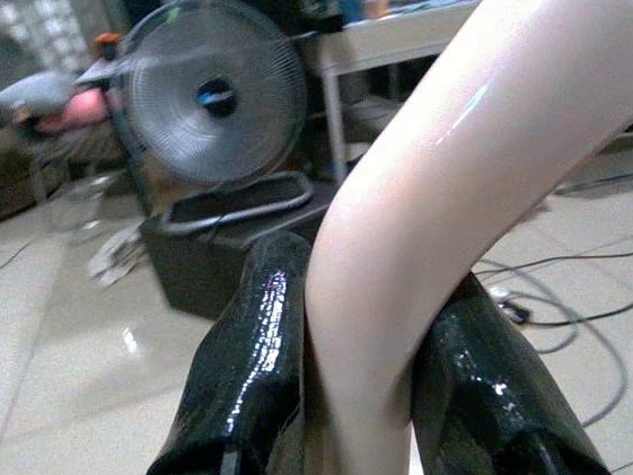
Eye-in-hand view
Input: Can you tell how far point [336, 73] is from the camera?
Output: Approx. 137.2 centimetres
Input: Find the distance between point [336, 381] and point [336, 73].
Output: Approx. 140.3 centimetres
Input: How far is point [280, 219] from point [283, 139]?
Output: Approx. 20.3 centimetres
Input: closest to cam between point [425, 280] and point [280, 219]?
Output: Point [425, 280]
Input: Which has more distance from the camera: point [228, 72] or point [432, 291]?
Output: Point [228, 72]
Input: Would you say point [336, 381] or point [283, 139] is farther from the camera?
Output: Point [283, 139]
Input: Based on this photo, what's the distance between point [432, 291] and point [425, 280]?
Output: Approx. 0.2 centimetres
